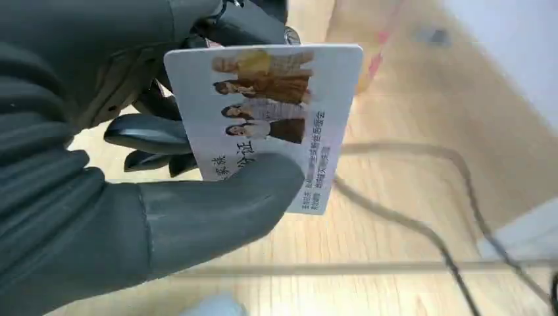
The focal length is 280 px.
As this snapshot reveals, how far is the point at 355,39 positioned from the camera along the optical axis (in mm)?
265

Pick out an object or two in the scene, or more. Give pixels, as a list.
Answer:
- card [266, 118]

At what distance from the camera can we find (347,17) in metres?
0.258

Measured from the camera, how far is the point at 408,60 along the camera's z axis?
375 mm
